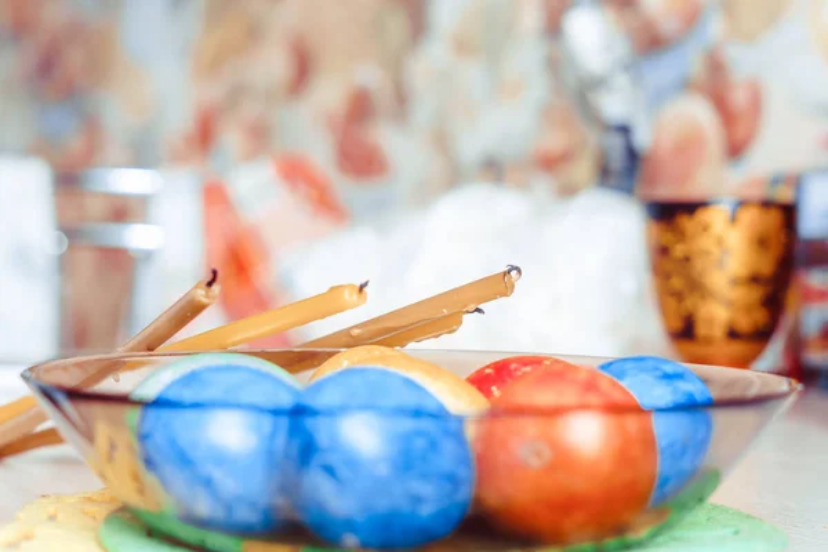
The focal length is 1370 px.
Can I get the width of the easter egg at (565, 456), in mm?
Approximately 45 mm

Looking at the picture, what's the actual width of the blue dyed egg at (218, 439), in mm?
Approximately 46 mm

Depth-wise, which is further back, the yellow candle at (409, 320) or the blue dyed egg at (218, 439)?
The yellow candle

